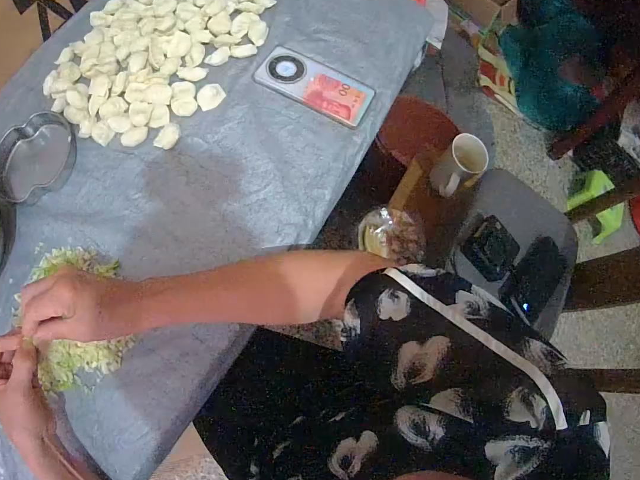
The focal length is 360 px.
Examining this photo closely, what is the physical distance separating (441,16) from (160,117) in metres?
0.829

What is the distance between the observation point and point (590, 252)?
136.4cm

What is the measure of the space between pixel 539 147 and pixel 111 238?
1.699 metres

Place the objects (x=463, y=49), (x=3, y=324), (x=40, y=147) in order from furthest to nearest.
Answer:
(x=463, y=49), (x=40, y=147), (x=3, y=324)

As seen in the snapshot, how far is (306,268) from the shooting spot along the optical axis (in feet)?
1.194

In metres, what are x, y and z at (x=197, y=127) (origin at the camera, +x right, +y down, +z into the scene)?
(-0.158, -0.146, 0.438)

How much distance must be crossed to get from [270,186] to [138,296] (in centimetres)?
20.7

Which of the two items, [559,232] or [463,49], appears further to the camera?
[463,49]

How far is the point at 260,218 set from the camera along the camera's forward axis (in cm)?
42.2

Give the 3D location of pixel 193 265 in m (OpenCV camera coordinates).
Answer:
(-0.142, 0.031, 0.394)

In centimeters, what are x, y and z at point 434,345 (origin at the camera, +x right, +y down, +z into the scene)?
(9.1, 8.3, 26.7)

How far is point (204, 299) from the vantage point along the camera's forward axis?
331 millimetres

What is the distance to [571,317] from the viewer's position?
4.300 feet

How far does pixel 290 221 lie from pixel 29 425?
0.373 meters

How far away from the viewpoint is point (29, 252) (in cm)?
35.8

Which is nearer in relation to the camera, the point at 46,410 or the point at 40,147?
the point at 46,410

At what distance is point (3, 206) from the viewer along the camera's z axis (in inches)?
14.05

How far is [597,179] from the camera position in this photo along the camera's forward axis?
1301mm

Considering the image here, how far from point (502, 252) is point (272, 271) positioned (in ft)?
1.206

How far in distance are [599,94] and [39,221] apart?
2.251m

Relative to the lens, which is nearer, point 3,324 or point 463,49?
point 3,324

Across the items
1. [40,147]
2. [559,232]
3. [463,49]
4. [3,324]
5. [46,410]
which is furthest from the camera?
[463,49]

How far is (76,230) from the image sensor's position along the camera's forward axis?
1.238 ft
